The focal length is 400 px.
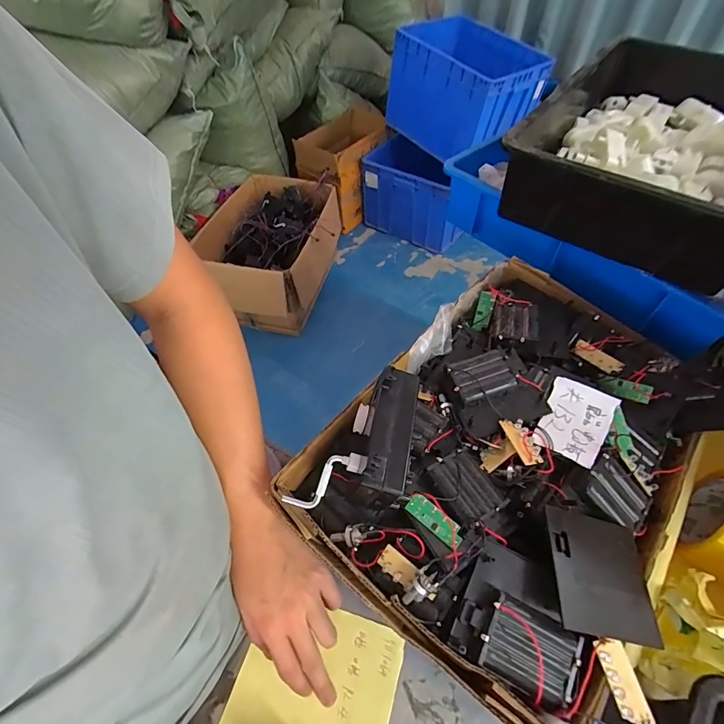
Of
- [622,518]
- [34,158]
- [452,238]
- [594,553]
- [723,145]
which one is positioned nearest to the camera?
[34,158]

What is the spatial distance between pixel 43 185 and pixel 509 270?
17.82 inches

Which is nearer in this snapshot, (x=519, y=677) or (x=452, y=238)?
(x=519, y=677)

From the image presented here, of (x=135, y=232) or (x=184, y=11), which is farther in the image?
(x=184, y=11)

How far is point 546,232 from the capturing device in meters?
0.47

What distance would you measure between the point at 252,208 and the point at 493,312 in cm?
157.8

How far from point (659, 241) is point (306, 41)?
2.00 meters

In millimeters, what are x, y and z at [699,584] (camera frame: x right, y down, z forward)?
(297, 196, 348)

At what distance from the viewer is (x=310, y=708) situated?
35.5cm

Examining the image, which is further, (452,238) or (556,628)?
(452,238)

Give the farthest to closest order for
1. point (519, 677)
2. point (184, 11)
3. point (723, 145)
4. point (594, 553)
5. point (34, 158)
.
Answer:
point (184, 11) → point (723, 145) → point (594, 553) → point (519, 677) → point (34, 158)

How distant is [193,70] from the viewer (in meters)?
1.54

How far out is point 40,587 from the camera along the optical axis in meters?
0.21

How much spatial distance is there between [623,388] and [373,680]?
1.217 ft

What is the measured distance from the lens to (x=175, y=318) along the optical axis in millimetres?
324

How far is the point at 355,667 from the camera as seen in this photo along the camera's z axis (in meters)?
0.37

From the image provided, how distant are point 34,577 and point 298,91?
2467 millimetres

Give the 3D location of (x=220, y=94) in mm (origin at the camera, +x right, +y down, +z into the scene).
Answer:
(-577, -1090, 1611)

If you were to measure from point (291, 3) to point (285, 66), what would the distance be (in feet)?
1.18

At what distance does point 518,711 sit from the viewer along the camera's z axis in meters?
0.24

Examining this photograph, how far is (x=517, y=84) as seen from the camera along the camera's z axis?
1.49 meters

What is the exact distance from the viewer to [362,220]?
215.2 centimetres

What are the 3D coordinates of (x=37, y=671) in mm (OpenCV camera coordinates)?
(-177, 168, 216)
